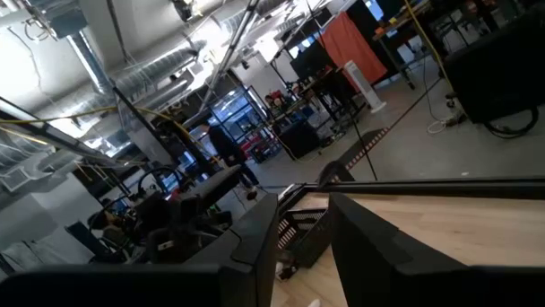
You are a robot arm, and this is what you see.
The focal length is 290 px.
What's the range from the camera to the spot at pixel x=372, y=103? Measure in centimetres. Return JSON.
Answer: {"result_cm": 346.0}
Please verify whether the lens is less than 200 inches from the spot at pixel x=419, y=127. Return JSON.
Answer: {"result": true}
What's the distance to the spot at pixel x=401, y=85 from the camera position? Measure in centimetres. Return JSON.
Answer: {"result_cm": 397.8}
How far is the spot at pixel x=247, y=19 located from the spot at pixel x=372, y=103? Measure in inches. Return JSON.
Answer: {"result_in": 77.2}
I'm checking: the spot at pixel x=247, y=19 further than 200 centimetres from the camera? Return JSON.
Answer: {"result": true}
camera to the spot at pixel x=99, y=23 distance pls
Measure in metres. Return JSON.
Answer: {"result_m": 2.759}
